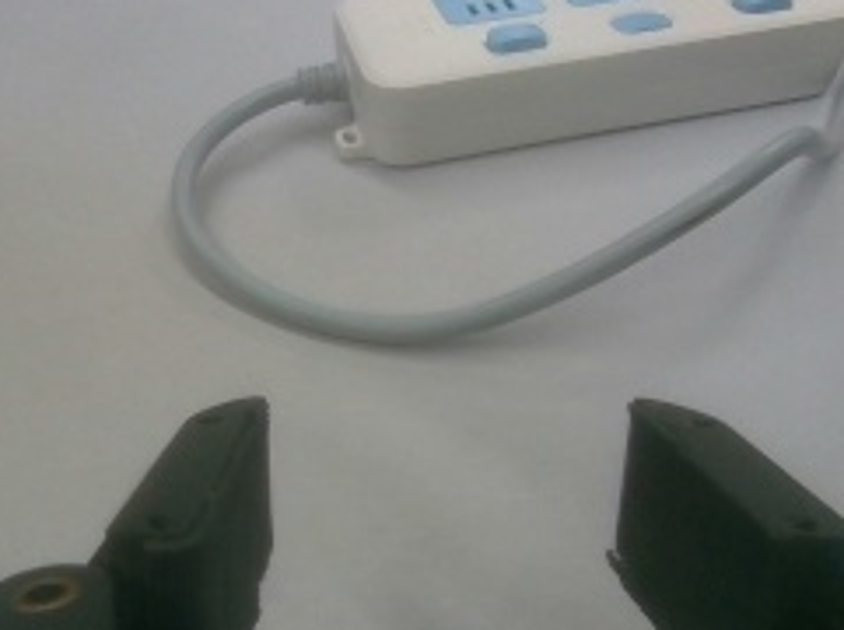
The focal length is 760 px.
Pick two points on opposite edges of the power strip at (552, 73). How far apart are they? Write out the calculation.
Real span ≈ 16.2 cm
Edge pixels: (348, 73), (831, 73)
Apparent span = 831 − 348 = 483 px
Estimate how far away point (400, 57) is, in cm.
23.5
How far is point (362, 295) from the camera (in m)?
0.210
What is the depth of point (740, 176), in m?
0.184
